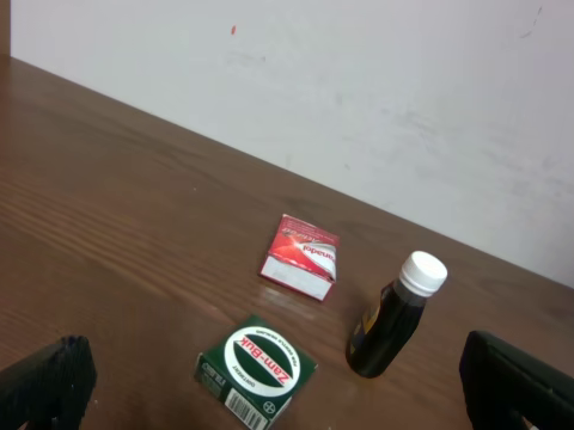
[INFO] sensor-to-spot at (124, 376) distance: 25.0 cm
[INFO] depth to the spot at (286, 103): 56.2 cm
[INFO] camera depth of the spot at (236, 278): 36.8 cm
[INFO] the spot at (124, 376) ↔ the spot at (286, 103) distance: 42.5 cm
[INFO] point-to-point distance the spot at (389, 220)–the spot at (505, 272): 18.7 cm
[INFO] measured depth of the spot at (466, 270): 55.1 cm
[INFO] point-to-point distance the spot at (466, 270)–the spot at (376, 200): 16.2 cm
